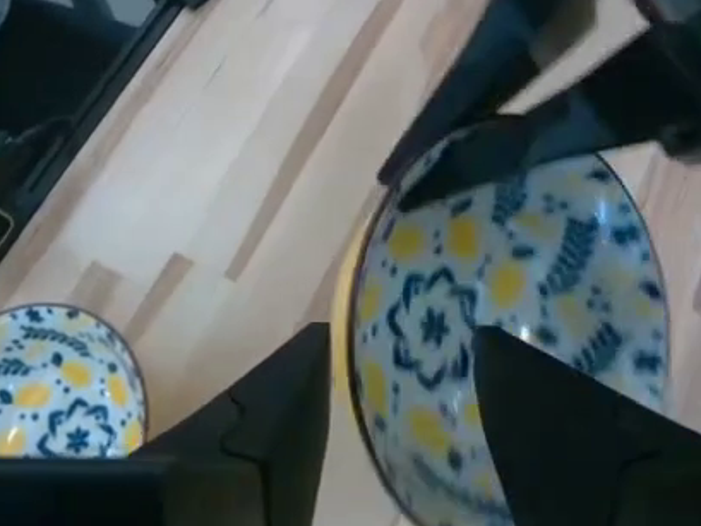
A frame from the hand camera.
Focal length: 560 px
Relative to the gripper's current aim, how far over and up or down is the white floral bowl at 29,391?
Options: left: 18.0 cm and down: 11.1 cm | left: 18.0 cm and up: 11.1 cm | right: 18.0 cm and down: 11.1 cm | right: 18.0 cm and up: 11.1 cm
left: 18.0 cm and down: 11.1 cm
Along the approach vector, what's the offset from the TCP to the white floral bowl at 29,391?
Options: 6.6 cm | 31.5 cm | 14.4 cm
14.4 cm
